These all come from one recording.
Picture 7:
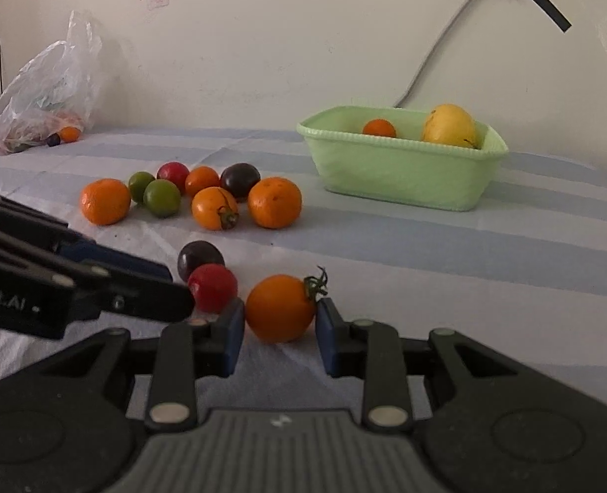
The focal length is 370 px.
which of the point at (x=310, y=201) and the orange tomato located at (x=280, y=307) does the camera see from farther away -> the point at (x=310, y=201)
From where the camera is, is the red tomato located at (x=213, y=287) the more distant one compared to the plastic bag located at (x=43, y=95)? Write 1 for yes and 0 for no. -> 0
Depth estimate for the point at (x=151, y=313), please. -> 128 millimeters
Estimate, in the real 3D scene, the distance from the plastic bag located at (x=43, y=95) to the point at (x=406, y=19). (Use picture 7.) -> 578 millimeters
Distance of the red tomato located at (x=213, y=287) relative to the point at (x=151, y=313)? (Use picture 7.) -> 47 millimeters
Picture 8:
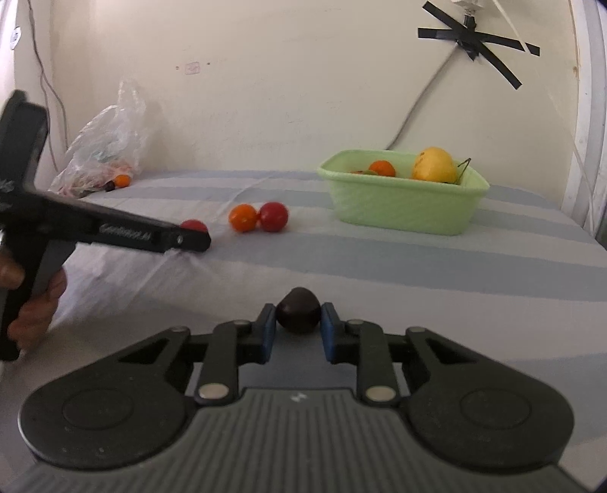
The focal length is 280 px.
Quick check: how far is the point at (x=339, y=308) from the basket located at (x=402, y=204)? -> 120 millimeters
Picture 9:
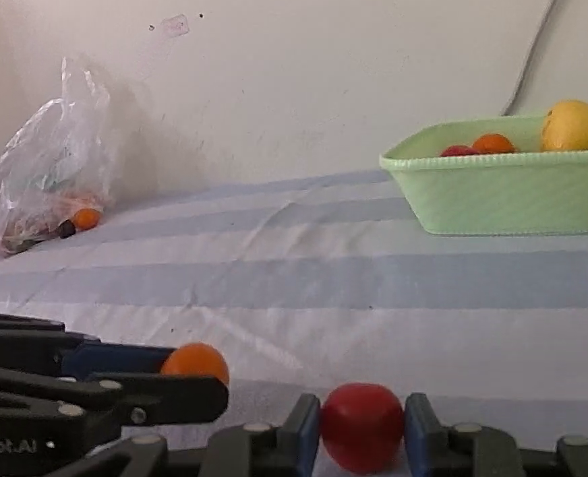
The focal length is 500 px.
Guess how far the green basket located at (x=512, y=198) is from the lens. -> 270 millimeters
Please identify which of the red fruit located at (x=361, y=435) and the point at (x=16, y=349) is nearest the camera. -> the red fruit located at (x=361, y=435)
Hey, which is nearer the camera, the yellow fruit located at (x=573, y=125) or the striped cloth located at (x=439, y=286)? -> the striped cloth
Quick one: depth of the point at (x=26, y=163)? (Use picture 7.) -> 413 millimeters
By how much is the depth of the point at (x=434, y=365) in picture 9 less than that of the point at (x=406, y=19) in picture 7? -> 199 millimeters
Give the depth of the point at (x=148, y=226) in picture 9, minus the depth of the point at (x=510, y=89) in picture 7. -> 128 millimeters
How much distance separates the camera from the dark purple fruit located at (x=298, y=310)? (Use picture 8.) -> 138 millimeters
